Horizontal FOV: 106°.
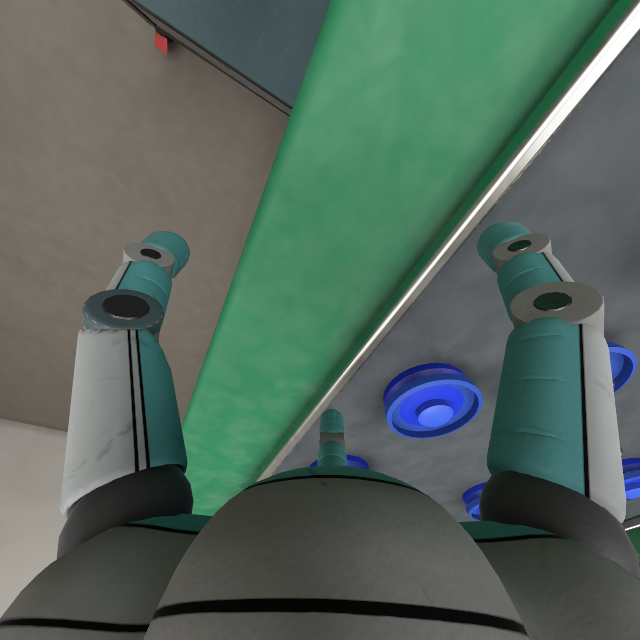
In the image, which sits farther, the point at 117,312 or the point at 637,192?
the point at 637,192

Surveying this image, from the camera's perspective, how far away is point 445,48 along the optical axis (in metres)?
0.163

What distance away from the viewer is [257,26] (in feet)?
1.546

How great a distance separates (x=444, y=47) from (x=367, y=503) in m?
0.260

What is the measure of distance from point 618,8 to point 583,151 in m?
0.077

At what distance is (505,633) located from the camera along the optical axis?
21mm

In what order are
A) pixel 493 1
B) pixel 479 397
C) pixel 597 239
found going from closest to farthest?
pixel 493 1, pixel 597 239, pixel 479 397

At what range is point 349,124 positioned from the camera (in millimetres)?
184

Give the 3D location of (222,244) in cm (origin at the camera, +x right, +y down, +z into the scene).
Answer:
(-40.5, -31.4, 99.3)

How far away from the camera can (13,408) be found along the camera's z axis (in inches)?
59.15

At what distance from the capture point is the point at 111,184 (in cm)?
86.3

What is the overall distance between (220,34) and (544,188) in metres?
0.658

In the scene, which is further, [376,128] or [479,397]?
[479,397]

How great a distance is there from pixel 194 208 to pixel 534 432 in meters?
1.108

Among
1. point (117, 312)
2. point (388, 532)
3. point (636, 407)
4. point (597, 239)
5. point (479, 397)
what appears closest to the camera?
point (388, 532)

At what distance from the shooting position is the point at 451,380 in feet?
0.943

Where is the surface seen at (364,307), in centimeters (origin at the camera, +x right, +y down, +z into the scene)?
(5.1, -1.4, 27.4)

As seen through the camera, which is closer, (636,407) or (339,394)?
(339,394)

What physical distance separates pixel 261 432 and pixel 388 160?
411 mm

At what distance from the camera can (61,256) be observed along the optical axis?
3.273 ft

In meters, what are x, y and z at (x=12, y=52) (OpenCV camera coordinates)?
(-0.875, -0.761, 0.680)

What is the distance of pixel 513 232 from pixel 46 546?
2294 millimetres

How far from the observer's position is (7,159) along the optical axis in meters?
0.813
